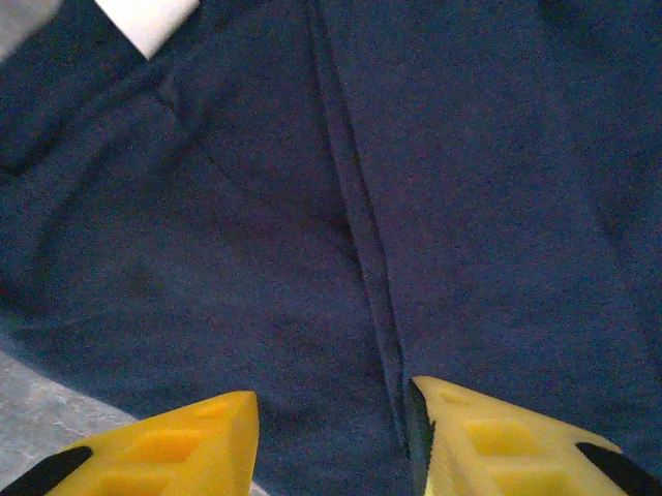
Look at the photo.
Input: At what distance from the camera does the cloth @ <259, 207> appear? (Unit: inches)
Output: 5.6 in
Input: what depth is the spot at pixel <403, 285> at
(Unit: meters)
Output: 0.147 m
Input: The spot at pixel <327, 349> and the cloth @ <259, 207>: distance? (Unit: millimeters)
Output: 58 mm
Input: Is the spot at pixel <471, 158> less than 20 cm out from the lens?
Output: Yes
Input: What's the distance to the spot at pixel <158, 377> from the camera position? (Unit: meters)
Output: 0.154 m
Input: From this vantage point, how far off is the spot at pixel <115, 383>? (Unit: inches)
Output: 6.0 in
